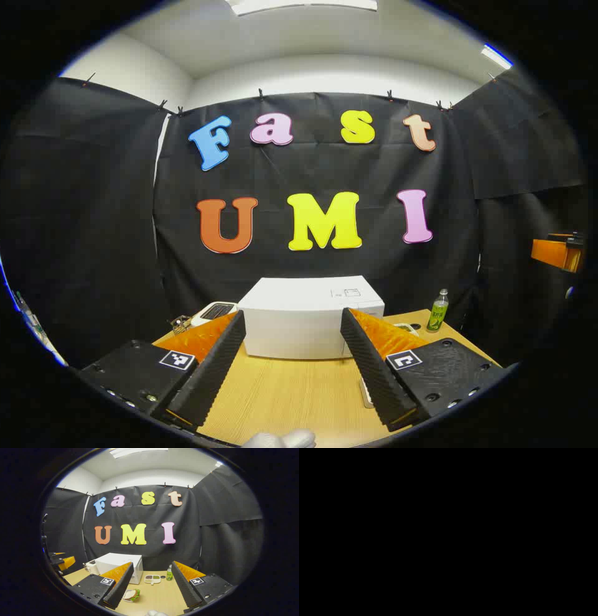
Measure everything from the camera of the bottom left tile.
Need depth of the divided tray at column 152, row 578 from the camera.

62.8 centimetres

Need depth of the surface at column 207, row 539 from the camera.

69.0 centimetres

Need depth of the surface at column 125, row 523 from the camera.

102.0 centimetres

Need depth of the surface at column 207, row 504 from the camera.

62.5 centimetres

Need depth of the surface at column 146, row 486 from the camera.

100.5 centimetres

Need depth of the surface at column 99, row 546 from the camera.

101.1 centimetres

